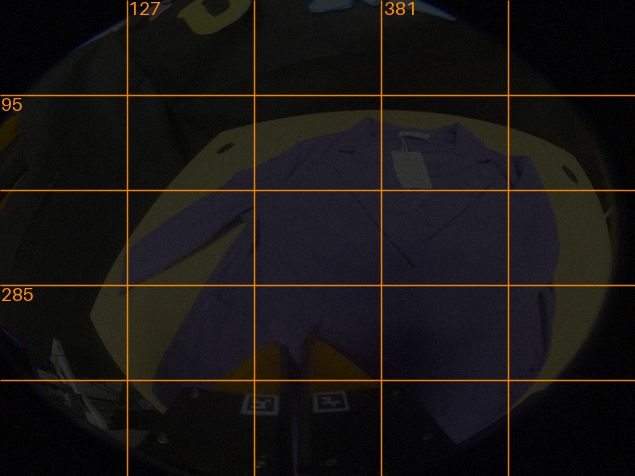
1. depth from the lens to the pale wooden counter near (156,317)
20.5 centimetres
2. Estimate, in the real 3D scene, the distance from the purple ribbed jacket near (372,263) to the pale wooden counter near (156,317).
26.0 centimetres
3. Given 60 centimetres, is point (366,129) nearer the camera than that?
yes
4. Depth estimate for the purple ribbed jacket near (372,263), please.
18.4 centimetres
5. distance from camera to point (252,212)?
25.4 centimetres
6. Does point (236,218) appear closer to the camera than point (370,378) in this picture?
no
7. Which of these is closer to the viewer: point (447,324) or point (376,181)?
point (447,324)
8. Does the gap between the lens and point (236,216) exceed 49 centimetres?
no
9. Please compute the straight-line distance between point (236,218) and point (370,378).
24.1 centimetres
